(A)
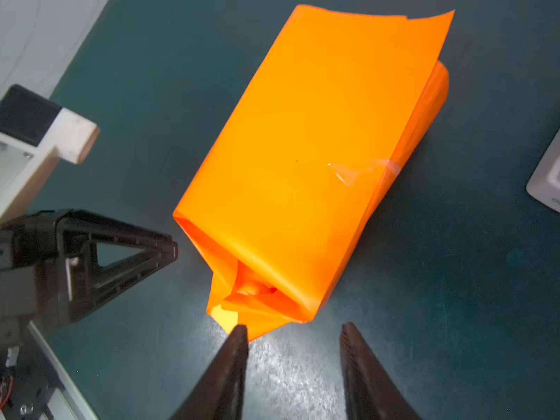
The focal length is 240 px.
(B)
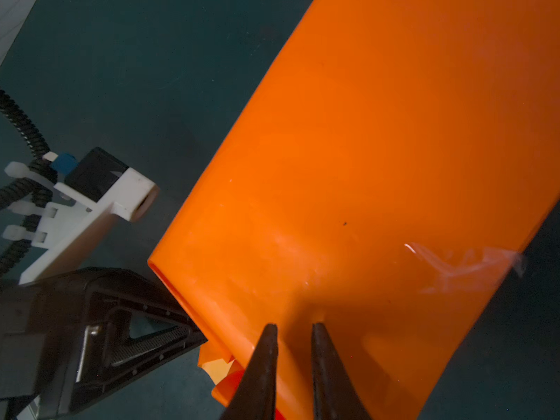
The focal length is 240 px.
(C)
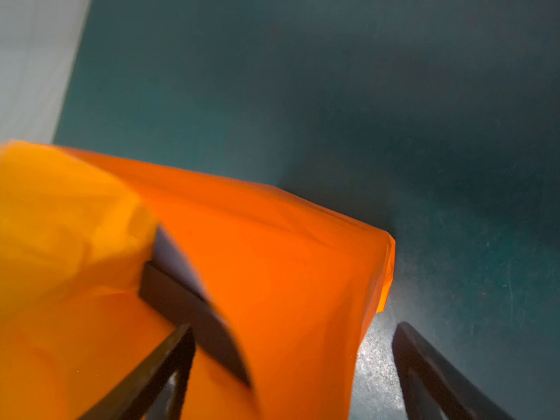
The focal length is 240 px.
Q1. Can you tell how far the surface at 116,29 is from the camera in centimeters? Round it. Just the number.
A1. 41

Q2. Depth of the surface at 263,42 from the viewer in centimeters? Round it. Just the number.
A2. 28

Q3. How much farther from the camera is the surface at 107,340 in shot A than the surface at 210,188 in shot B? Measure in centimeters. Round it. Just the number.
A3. 17

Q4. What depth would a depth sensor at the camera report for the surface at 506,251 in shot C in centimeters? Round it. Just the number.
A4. 18

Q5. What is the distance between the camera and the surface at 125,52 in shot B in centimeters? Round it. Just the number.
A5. 30

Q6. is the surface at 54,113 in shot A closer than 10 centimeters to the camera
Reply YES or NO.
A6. NO

